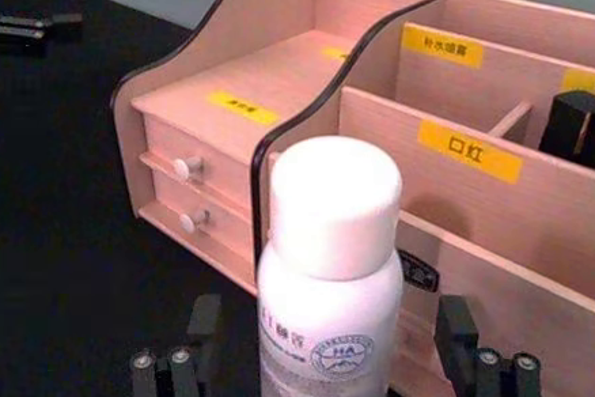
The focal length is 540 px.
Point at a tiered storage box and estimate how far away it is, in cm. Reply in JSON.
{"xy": [281, 74], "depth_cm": 34.9}
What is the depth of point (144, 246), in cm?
32.7
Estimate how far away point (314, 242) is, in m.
0.136
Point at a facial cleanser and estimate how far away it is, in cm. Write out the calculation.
Location: (329, 286)
Edges: (258, 283), (402, 279)
Size in pixels = √((402 − 258)² + (283 − 279)²) = 144 px
True size ≈ 4.1 cm
Distance from the camera = focal length × true size ÷ size in pixels = 540 × 4.1 ÷ 144 = 15.4 cm
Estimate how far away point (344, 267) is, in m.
0.139
